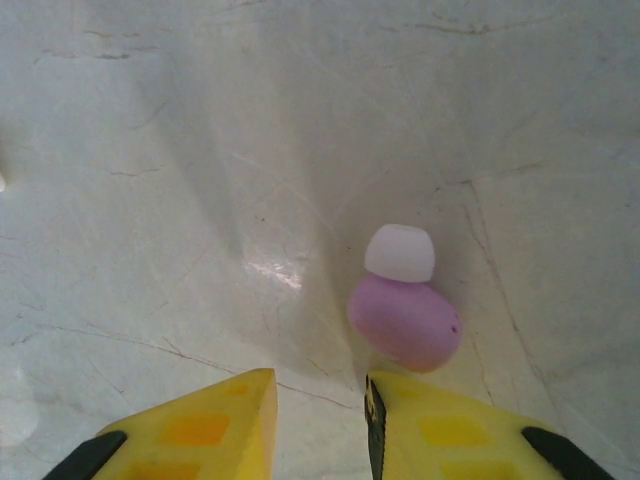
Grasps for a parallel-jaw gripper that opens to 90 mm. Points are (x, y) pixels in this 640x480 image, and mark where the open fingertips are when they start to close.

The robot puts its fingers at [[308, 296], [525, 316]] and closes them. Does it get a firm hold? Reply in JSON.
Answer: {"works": true}

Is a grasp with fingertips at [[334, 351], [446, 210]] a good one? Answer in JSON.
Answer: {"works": true}

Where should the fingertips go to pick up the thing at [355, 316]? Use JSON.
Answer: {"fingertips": [[360, 362], [474, 241]]}

